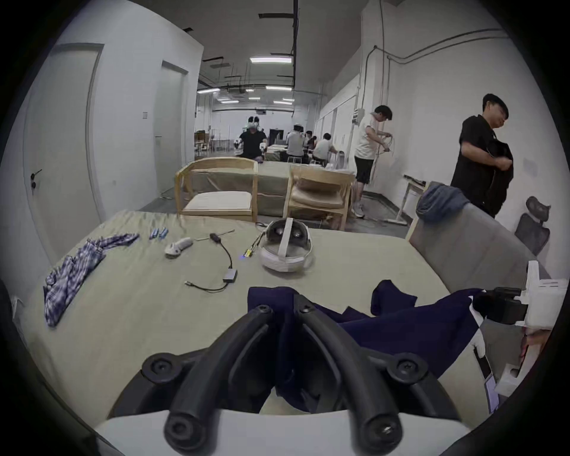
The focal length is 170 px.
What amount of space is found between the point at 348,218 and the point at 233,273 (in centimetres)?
207.3

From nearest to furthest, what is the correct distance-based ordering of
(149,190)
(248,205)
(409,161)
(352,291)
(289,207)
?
(352,291) < (248,205) < (289,207) < (149,190) < (409,161)

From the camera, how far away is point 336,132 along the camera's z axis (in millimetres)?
4687

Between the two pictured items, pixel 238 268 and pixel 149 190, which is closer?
pixel 238 268

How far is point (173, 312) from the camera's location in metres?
0.36

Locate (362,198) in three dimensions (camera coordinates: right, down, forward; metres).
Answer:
(1.586, -0.622, 3.183)

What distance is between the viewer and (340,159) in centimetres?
413.9

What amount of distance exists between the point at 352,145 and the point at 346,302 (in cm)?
404.7

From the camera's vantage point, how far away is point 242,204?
1092 millimetres

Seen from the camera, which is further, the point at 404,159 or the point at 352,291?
the point at 404,159

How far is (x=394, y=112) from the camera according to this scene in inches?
93.86

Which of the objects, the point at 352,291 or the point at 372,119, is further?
the point at 372,119

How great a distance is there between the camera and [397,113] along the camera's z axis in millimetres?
2388

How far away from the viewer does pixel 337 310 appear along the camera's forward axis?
0.44 m

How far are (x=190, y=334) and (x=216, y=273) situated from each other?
229mm

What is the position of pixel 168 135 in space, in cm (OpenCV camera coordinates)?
(-201.3, -161.3, 218.0)

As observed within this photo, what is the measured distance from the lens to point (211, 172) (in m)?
1.70

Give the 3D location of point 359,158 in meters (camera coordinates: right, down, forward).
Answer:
(1.064, -1.012, 2.142)

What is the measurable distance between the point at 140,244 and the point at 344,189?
1.54m

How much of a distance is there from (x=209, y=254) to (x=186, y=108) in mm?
3361

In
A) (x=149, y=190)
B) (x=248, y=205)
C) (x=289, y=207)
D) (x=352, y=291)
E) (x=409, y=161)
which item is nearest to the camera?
(x=352, y=291)

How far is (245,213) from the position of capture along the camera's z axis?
1.03 metres

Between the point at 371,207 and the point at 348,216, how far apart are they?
2.527 ft
